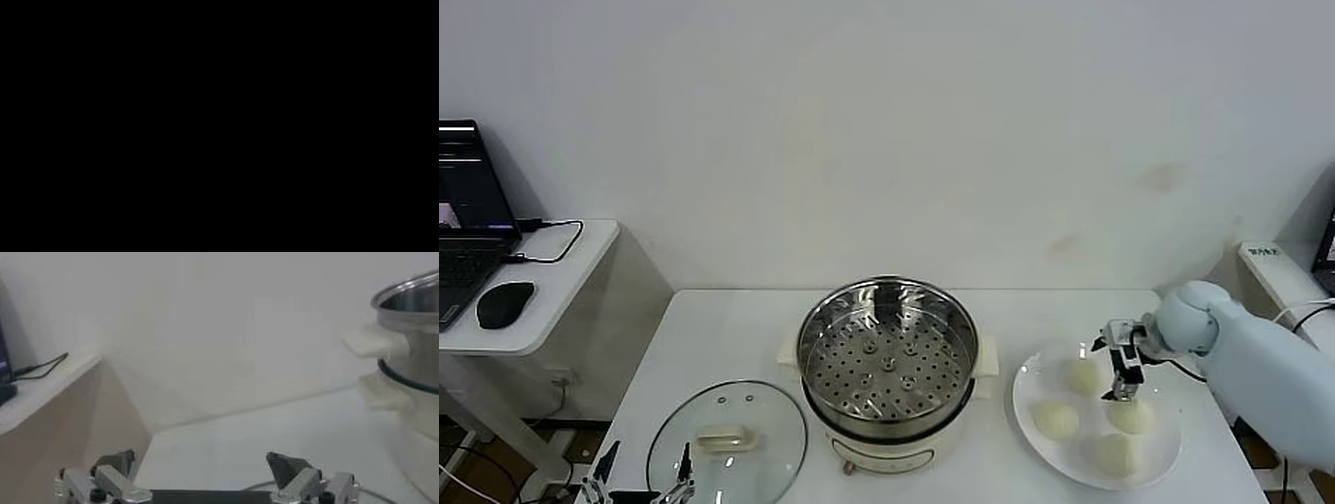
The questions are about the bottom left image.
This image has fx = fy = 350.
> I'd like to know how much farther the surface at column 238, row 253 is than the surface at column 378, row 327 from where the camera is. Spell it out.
two hundred seventy-three millimetres
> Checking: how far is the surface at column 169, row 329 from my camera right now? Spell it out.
seven hundred twelve millimetres
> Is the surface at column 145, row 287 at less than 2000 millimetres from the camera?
yes
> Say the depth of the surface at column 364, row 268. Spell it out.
six hundred fifty-three millimetres
